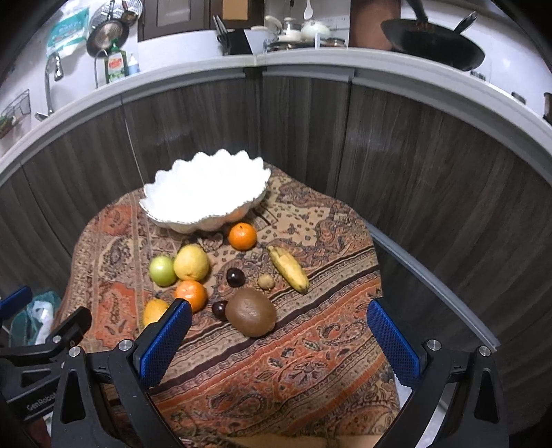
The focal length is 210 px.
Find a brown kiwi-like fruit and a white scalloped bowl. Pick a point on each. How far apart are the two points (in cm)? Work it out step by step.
Brown kiwi-like fruit: at (250, 312), depth ≈ 23.6 cm
White scalloped bowl: at (207, 192), depth ≈ 48.6 cm
Difference in the image plane ≈ 24.0 cm
Depth difference = 48.6 − 23.6 = 25.0 cm
Distance = √(difference in the image plane² + depth difference²) = √(24.0² + 25.0²) = 34.7 cm
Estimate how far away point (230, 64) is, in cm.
47.8
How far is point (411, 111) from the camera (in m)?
0.272
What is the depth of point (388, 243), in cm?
45.7
